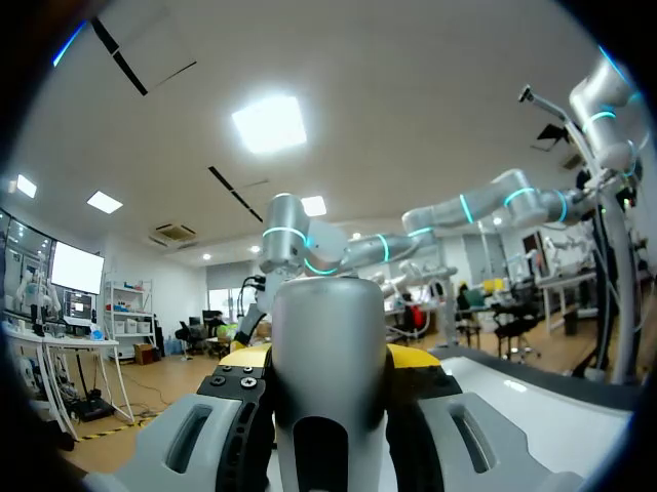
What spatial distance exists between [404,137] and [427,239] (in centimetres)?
192.8

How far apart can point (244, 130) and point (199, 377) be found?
3338 millimetres

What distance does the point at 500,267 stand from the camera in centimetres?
394.3

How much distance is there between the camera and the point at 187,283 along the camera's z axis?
4.711 metres

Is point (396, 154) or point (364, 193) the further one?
point (364, 193)

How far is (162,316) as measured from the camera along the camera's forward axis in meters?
3.719

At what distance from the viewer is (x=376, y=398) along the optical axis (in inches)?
2.85

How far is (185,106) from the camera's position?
1.212m

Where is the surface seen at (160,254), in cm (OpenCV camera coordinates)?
(-409.9, 3.1, 395.9)

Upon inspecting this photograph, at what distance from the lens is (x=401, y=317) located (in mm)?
4537

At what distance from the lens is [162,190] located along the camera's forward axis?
7.045 feet

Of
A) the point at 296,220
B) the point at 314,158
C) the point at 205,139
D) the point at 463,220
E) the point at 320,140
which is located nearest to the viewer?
the point at 296,220

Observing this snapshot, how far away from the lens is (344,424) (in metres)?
0.063

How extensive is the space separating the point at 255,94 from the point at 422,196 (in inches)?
119.64

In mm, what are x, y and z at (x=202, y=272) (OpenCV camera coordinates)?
(-3691, 530, 5333)

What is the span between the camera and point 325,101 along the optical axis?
158.4cm

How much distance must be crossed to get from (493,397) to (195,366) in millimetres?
4372

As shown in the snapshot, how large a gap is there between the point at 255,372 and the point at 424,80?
2.175 meters

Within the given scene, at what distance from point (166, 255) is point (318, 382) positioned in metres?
5.663

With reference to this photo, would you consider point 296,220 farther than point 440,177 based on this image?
No

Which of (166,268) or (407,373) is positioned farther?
(166,268)

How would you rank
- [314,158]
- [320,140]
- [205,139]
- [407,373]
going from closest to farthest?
[407,373]
[205,139]
[320,140]
[314,158]

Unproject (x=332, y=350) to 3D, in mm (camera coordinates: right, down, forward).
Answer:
(-1, 35, 74)
